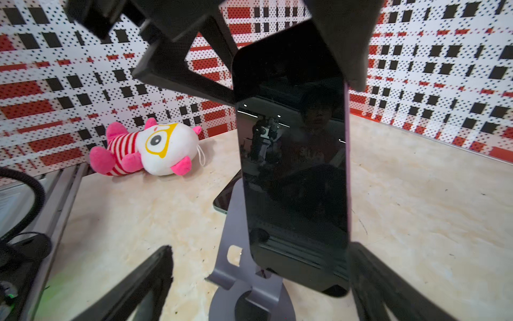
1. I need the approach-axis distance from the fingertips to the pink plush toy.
0.238m
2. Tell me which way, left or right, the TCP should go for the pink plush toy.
Left
